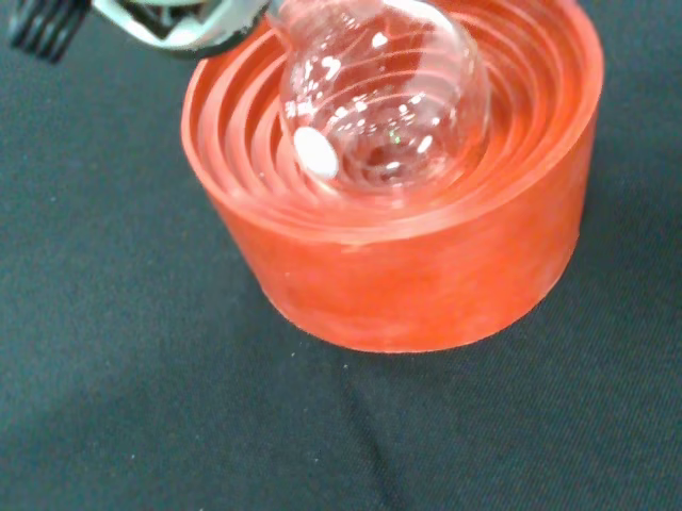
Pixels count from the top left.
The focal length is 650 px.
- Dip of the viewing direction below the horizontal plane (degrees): 52
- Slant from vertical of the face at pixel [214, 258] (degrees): 90
